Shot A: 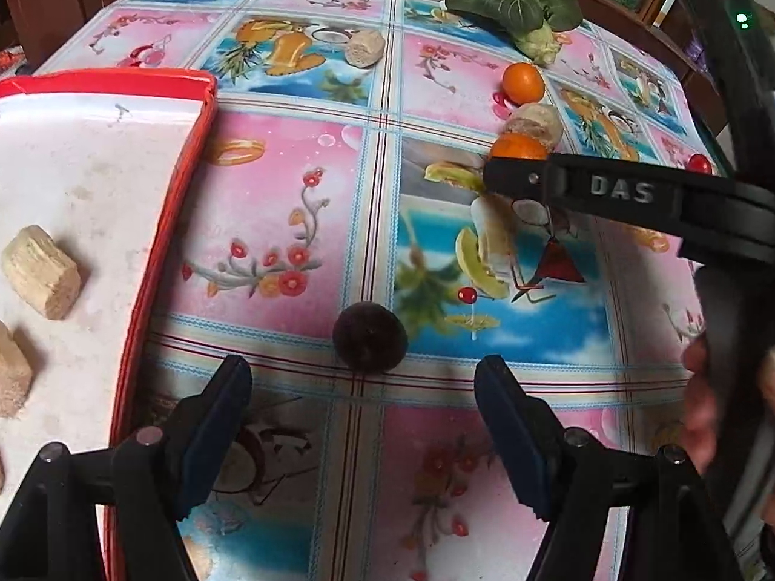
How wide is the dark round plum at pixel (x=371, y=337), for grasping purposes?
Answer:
2.8 cm
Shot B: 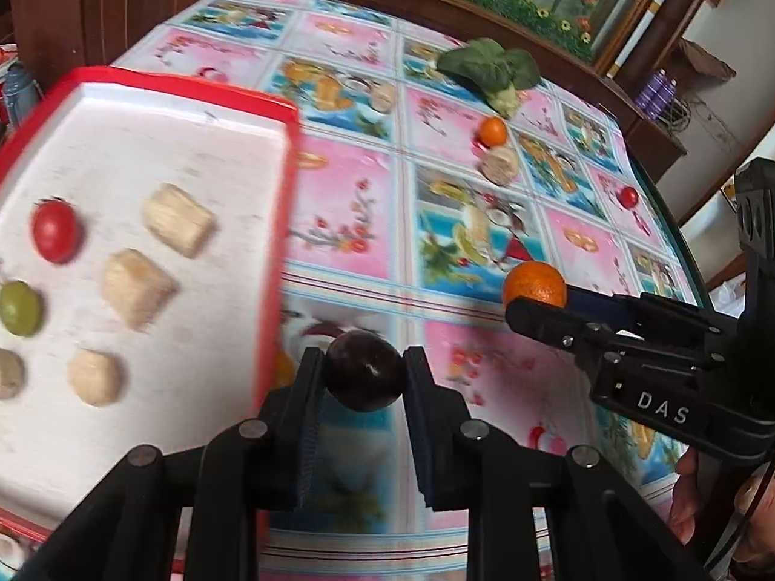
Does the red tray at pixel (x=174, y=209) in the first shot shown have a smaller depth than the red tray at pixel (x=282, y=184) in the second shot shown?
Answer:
yes
